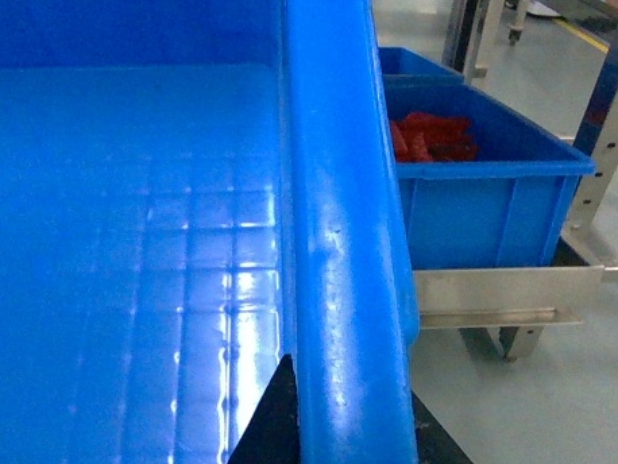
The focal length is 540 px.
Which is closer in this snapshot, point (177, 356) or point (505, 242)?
point (177, 356)

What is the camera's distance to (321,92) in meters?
0.09

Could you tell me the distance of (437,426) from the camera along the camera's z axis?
7.6 cm

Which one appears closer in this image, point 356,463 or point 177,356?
point 356,463

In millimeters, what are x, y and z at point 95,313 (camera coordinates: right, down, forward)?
(-97, 37, 241)

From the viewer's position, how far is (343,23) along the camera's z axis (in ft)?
0.34

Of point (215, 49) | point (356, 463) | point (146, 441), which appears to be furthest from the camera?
point (215, 49)

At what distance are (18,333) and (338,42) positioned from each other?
0.678 feet

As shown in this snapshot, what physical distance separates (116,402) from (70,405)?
0.062 ft

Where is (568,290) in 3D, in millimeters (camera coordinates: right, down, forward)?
(403, 92, 858)

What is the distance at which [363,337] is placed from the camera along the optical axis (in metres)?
0.08

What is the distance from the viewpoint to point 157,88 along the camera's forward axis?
0.919 ft

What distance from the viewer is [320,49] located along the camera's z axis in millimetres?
97

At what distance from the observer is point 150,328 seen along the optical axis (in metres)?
0.24

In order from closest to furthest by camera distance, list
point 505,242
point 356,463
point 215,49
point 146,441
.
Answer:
point 356,463
point 146,441
point 215,49
point 505,242

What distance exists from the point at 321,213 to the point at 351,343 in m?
0.02

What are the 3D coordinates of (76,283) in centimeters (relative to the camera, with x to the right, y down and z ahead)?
(-10.8, 2.4, 24.7)

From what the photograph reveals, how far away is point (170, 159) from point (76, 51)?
0.243 feet

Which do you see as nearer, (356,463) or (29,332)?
(356,463)

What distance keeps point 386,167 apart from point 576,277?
33.59 inches

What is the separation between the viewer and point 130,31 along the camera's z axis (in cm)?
27.1

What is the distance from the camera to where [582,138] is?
0.89 meters

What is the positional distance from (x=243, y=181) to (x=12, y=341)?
5.17 inches
